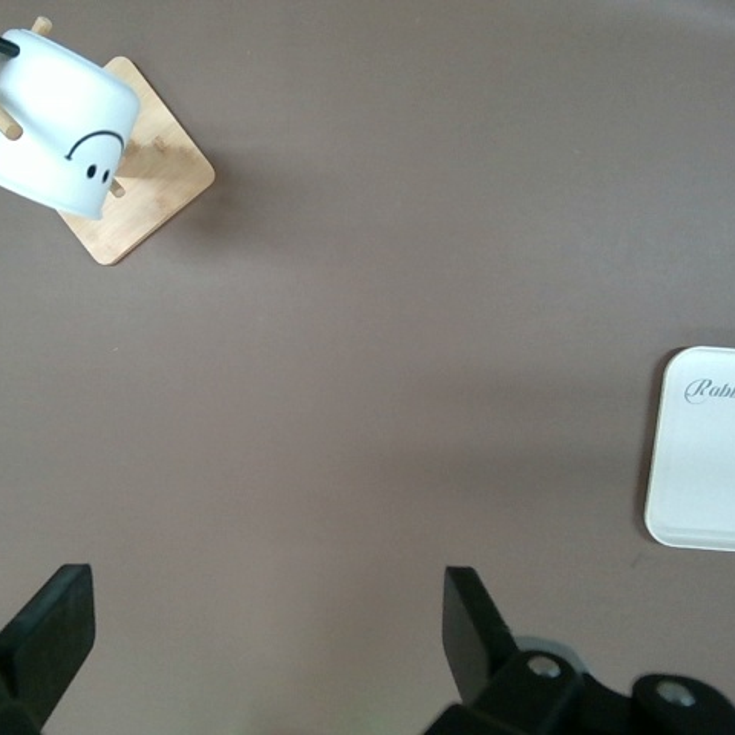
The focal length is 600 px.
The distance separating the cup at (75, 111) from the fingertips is 0.310 metres.
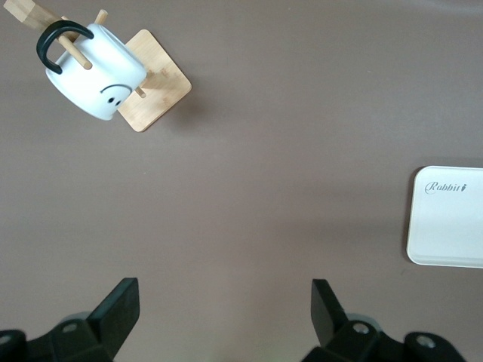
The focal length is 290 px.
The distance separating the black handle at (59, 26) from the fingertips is 0.342 metres.
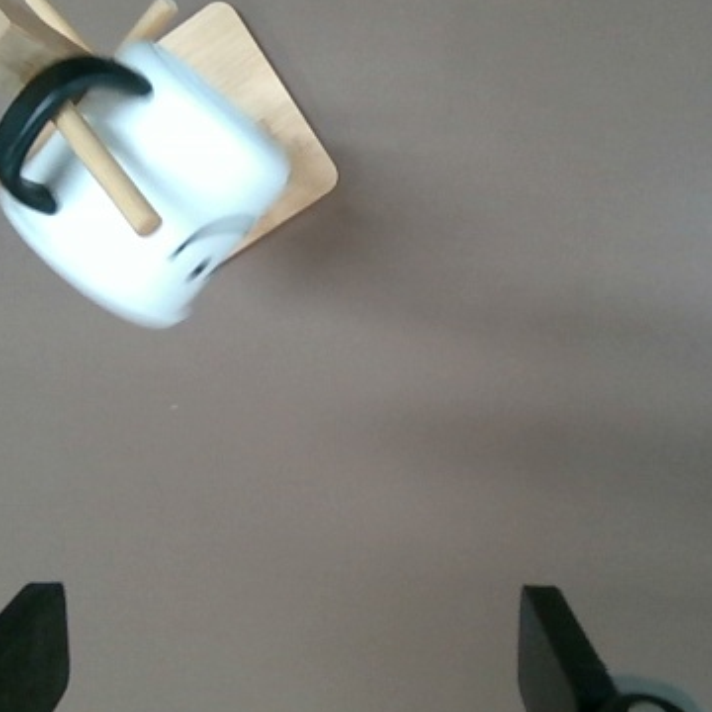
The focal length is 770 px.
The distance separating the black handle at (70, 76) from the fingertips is 0.202 metres.
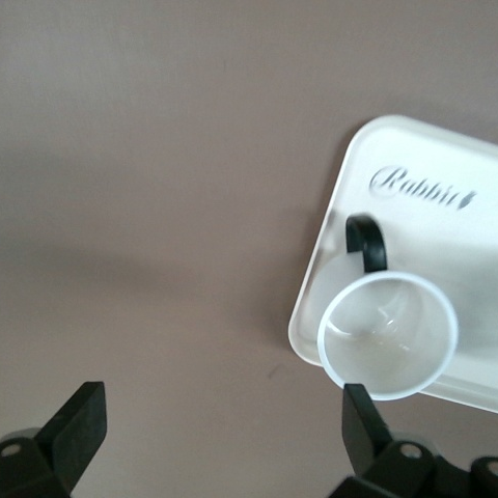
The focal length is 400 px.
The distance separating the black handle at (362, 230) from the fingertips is 0.161 metres.
